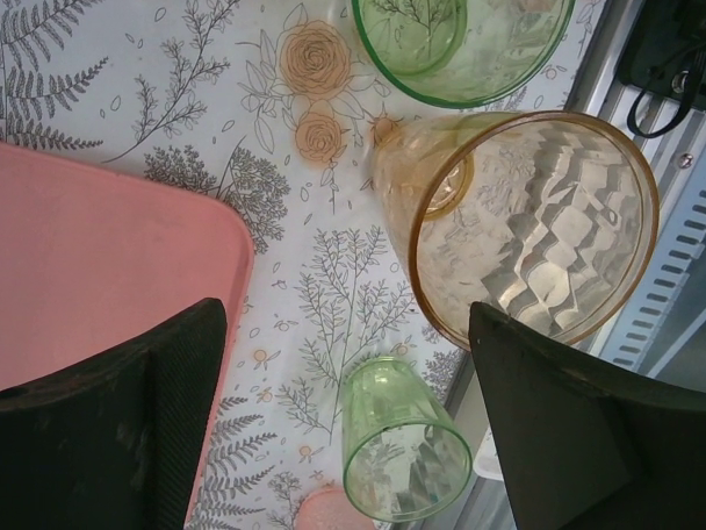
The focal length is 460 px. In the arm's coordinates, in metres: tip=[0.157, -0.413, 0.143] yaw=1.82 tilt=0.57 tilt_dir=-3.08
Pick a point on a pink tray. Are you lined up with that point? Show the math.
Pink tray: pixel (92, 253)
Spot straight below the gripper: (322, 215)
Offset right in the picture ≈ -0.135 m
Offset up in the picture ≈ -0.017 m
Picture right, in the arm's axes = (cos(yaw), sin(yaw)) = (cos(1.82), sin(1.82)) = (-0.247, 0.969)
Picture up, in the arm's axes = (-sin(yaw), cos(yaw)) = (-0.969, -0.247)
Move = offset right * picture right + offset up * picture up = -0.135 * (-0.247, 0.969) + (-0.017) * (-0.969, -0.247) = (0.050, -0.127) m
New position = tip + move = (0.157, -0.413) + (0.050, -0.127) = (0.207, -0.540) m
Length of the move = sqrt(0.050^2 + (-0.127)^2) = 0.136 m
Lined up (within 0.02 m)? 0.136 >= 0.02, so no
